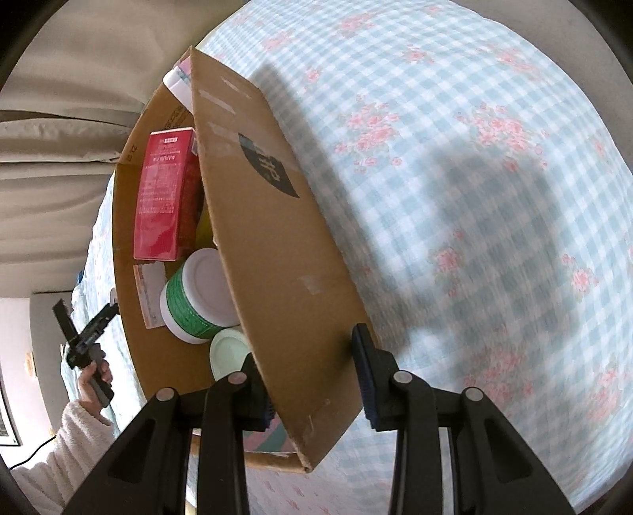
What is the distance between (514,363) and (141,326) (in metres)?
0.36

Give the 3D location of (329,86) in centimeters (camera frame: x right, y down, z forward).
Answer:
(1.9, -24.9, 26.9)

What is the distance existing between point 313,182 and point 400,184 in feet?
0.34

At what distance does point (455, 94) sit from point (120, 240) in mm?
409

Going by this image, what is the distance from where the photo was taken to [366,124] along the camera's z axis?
9.70 inches

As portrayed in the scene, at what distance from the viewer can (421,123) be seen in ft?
0.71

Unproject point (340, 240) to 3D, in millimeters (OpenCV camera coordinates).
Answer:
(27, -29, 263)

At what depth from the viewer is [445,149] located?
0.679 feet

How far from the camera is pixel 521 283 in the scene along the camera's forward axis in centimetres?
17.2

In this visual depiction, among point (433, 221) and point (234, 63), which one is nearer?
point (433, 221)

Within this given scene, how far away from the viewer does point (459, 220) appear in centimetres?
20.3

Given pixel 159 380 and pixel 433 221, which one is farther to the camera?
pixel 433 221

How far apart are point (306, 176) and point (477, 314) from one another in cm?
24.6

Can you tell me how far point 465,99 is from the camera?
0.19 m

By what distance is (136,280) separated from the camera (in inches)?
7.74

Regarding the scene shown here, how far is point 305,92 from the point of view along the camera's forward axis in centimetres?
28.7

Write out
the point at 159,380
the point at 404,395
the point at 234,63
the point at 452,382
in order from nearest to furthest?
the point at 404,395
the point at 159,380
the point at 452,382
the point at 234,63
